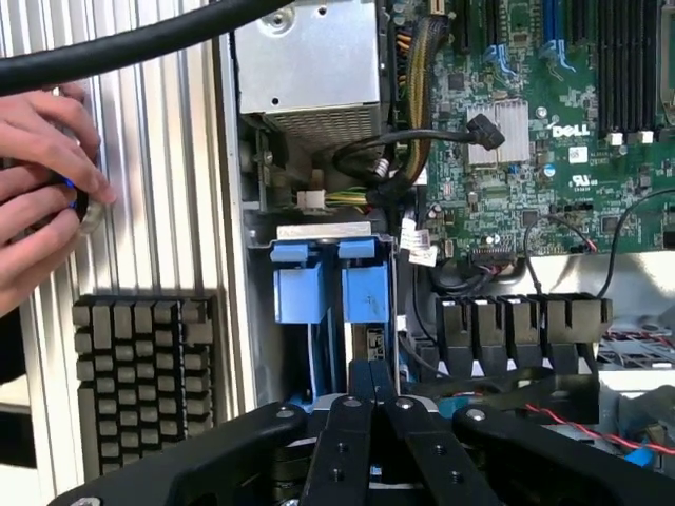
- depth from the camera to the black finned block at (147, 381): 35.1cm
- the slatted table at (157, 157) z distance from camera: 36.9cm
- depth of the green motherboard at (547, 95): 31.0cm
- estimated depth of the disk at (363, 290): 19.6cm
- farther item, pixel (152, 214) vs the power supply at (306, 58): Pixel (152, 214)
